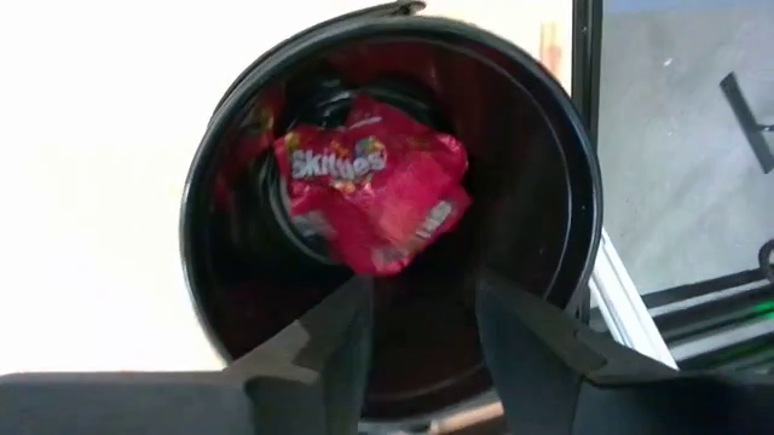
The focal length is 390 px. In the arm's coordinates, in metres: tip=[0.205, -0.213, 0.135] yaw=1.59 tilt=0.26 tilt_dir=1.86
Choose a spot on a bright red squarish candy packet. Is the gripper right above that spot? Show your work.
Bright red squarish candy packet: at (371, 170)
Spot straight below the gripper: (361, 205)
Offset right in the image ≈ 0.005 m
Offset up in the image ≈ 0.018 m
Image right, in the arm's axes = (cos(yaw), sin(yaw)) = (cos(1.59), sin(1.59)) = (-0.019, 1.000)
Image up, in the arm's axes = (-sin(yaw), cos(yaw)) = (-1.000, -0.019)
Move = offset right × image right + offset up × image up = 0.005 × (-0.019, 1.000) + 0.018 × (-1.000, -0.019) = (-0.018, 0.005) m
New position = tip + move = (0.205, -0.213) + (-0.018, 0.005) = (0.187, -0.208) m
Length of the move = √((-0.018)² + 0.005²) = 0.019 m
Lined up (within 0.02 m)? 0.019 < 0.02, so yes
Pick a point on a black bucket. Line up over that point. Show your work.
Black bucket: at (345, 48)
Spot straight below the gripper: (361, 205)
Offset right in the image ≈ -0.017 m
Offset up in the image ≈ 0.065 m
Image right, in the arm's axes = (cos(yaw), sin(yaw)) = (cos(1.59), sin(1.59)) = (-0.019, 1.000)
Image up, in the arm's axes = (-sin(yaw), cos(yaw)) = (-1.000, -0.019)
Move = offset right × image right + offset up × image up = -0.017 × (-0.019, 1.000) + 0.065 × (-1.000, -0.019) = (-0.065, -0.018) m
New position = tip + move = (0.205, -0.213) + (-0.065, -0.018) = (0.140, -0.231) m
Length of the move = √((-0.065)² + (-0.018)²) = 0.067 m
Lined up to begin with (within 0.02 m)? 0.067 ≥ 0.02, so no
